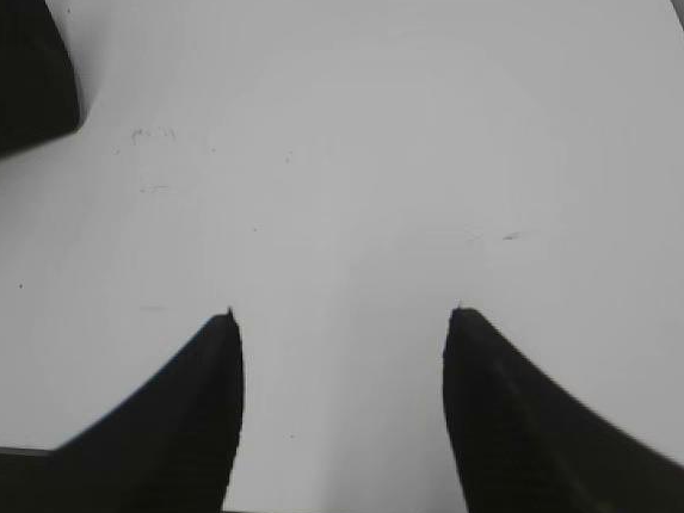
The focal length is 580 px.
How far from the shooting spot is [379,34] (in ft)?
1.71

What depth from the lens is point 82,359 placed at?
0.35 m

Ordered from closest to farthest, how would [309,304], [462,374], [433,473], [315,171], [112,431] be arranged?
[112,431] < [462,374] < [433,473] < [309,304] < [315,171]

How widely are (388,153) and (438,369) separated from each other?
0.17m

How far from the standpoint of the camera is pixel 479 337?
105mm

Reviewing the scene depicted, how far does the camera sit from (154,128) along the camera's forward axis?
0.46 metres

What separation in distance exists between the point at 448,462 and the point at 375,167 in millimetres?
214

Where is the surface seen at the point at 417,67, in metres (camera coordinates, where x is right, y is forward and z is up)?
(0.064, 0.496, 0.162)

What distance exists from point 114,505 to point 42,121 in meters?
0.45

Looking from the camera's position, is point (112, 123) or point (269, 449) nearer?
point (269, 449)

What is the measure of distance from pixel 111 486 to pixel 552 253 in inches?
14.42

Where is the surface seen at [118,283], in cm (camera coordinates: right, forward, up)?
(-14.3, 38.1, -1.7)

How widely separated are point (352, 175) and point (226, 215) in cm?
9.6

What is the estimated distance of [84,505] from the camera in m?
0.06

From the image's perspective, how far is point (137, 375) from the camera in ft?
1.14

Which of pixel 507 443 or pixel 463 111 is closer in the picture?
pixel 507 443

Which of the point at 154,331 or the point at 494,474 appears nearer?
the point at 494,474

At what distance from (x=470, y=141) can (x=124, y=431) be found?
0.41m

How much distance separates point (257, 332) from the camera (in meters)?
0.36

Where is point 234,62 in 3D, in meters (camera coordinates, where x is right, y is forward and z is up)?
(-0.092, 0.498, 0.166)

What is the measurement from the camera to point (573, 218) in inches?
16.04

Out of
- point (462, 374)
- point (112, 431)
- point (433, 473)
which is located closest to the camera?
point (112, 431)

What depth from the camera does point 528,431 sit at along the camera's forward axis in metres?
0.08
